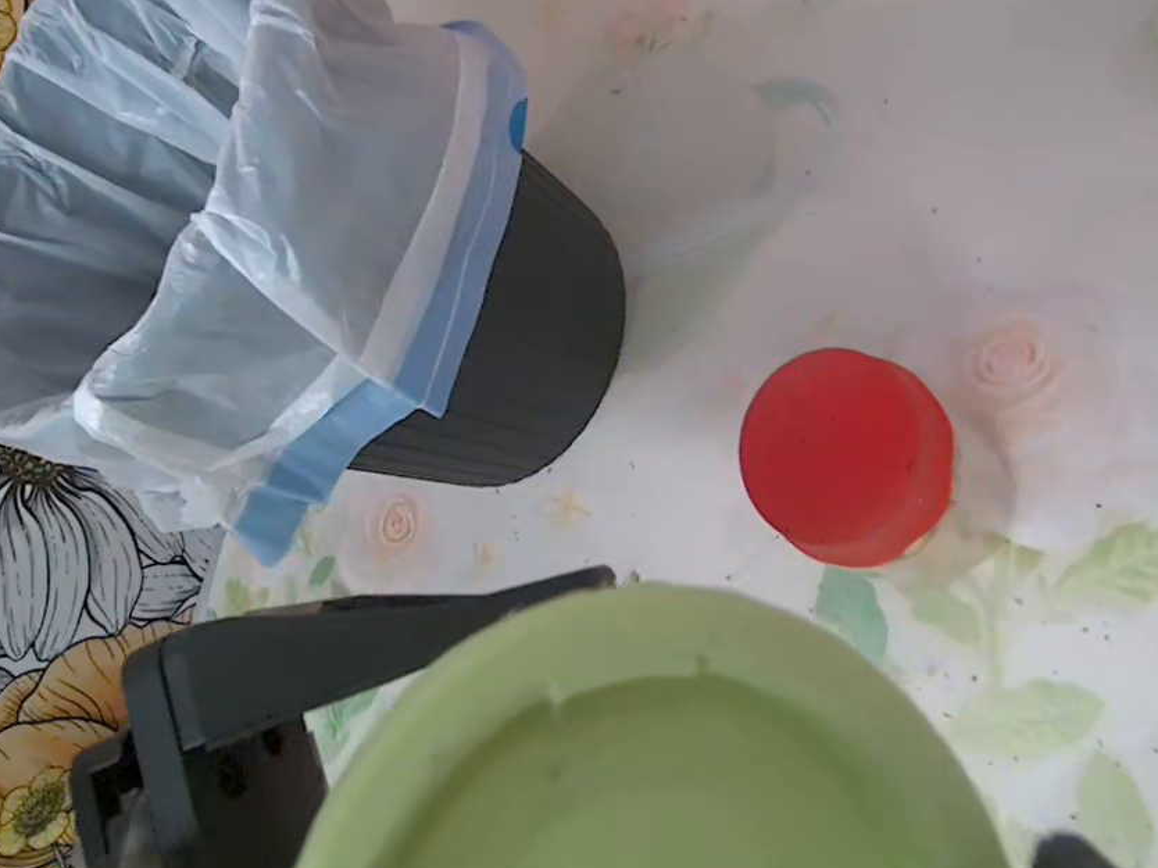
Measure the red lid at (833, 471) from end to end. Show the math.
Actual size: about 6.9 cm
Edge pixels: (774, 530), (923, 382)
Size in pixels = sqrt((923 - 774)^2 + (530 - 382)^2) = 210 px
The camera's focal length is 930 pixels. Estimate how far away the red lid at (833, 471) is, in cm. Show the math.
Distance = focal length * actual size / size in pixels = 930 * 6.9 / 210 = 30.6 cm
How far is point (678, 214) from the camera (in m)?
0.54
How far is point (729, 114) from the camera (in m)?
0.54
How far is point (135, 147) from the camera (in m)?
0.49
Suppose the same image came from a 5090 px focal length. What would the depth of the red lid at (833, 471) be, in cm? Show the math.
Distance = focal length * actual size / size in pixels = 5090 * 6.9 / 210 = 167.2 cm
